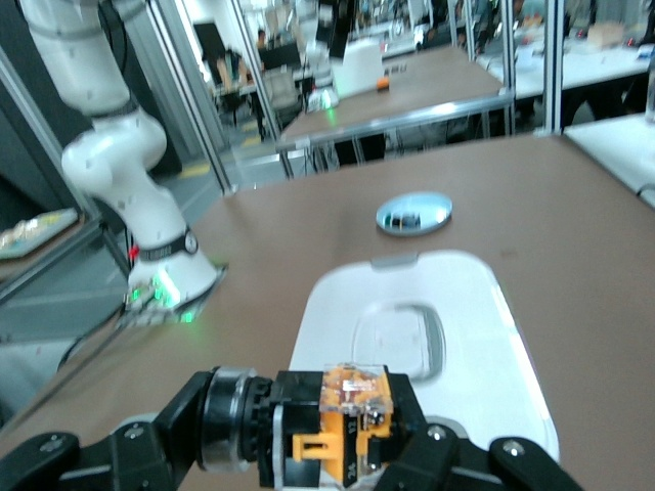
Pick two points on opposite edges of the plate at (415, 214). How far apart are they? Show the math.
True span ≈ 18.1 cm
Opposite edges: (377, 214), (450, 214)
Span in pixels = 450 - 377 = 73 px
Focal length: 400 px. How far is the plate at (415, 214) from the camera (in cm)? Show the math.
Depth = focal length · true span / span in pixels = 400 · 18.1 / 73 = 99.2 cm
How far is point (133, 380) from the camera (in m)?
0.714
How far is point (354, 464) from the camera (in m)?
0.121
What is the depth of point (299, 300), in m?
0.798
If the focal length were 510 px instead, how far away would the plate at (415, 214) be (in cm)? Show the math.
Depth = focal length · true span / span in pixels = 510 · 18.1 / 73 = 126.5 cm
